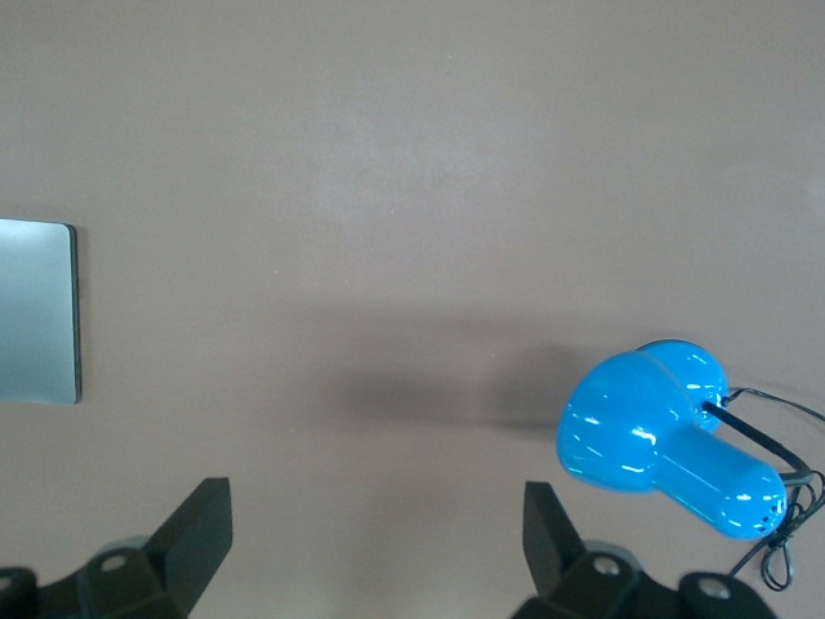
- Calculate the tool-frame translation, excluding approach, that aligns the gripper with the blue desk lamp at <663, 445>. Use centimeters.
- 18.1 centimeters to the right / 5.2 centimeters down
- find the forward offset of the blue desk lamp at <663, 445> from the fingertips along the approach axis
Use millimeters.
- 168 millimeters
